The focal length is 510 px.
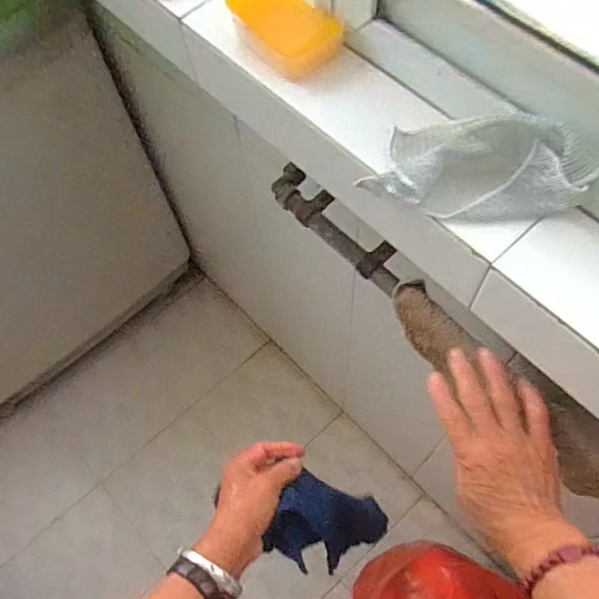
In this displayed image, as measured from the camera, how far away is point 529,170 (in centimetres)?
40.5

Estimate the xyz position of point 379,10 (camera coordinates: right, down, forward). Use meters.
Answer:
(0.066, -0.232, 0.452)

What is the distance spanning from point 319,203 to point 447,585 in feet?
2.241

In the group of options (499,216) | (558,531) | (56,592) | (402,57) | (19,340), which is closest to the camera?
(558,531)

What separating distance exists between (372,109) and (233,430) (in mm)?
964

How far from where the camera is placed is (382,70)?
1.530 ft

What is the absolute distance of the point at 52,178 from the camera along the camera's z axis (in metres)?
1.150

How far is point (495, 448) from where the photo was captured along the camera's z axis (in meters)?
0.397

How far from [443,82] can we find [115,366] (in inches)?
42.73

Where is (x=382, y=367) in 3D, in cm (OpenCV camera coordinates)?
(19.6, 16.4, 118.8)

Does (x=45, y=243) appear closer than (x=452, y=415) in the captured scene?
No

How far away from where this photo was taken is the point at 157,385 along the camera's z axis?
1.291 metres

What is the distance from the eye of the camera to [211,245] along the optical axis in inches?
51.50

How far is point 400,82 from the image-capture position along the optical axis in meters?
0.460

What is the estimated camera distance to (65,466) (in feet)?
4.010

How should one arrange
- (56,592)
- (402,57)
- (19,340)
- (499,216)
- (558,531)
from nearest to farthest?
(558,531) < (499,216) < (402,57) < (56,592) < (19,340)

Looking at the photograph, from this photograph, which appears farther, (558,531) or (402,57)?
(402,57)

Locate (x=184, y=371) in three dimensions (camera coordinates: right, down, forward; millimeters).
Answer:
(-295, 189, 1313)

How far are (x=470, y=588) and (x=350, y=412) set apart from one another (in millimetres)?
487

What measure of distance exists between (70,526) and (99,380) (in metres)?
0.350

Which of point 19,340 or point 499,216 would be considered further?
point 19,340

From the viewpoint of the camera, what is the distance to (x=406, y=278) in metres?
0.515

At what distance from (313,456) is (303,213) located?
0.787m
